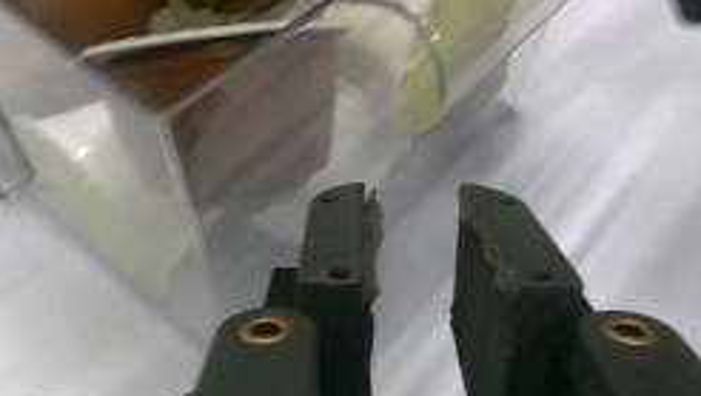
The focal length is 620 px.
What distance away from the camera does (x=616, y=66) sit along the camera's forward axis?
0.811 ft

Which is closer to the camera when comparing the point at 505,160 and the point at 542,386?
the point at 542,386

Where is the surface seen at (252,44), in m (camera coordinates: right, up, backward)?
(-0.020, 0.032, -0.134)

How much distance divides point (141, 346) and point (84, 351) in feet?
0.05

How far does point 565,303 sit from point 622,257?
0.445ft

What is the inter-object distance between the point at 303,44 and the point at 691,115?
177mm

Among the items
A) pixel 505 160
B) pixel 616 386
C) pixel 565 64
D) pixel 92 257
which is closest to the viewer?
pixel 616 386

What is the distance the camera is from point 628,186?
20.7 centimetres

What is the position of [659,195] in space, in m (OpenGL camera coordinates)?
(0.104, 0.001, -0.204)

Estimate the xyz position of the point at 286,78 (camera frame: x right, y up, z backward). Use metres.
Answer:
(-0.012, 0.022, -0.117)

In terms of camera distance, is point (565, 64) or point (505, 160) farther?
point (565, 64)

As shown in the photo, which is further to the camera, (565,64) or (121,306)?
(565,64)

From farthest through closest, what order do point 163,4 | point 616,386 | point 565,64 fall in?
point 565,64 > point 163,4 > point 616,386

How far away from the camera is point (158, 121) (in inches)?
3.68

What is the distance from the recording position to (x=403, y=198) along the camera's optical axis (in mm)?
191

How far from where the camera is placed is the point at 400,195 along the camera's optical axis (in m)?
0.19

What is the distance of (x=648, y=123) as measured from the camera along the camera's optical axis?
0.741 ft

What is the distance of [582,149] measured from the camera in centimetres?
21.7

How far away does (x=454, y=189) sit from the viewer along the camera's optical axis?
0.21 metres

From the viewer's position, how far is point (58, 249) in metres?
0.19

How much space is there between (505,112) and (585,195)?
0.04 meters

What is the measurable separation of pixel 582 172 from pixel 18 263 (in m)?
0.18

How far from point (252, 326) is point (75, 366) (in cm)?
12.3
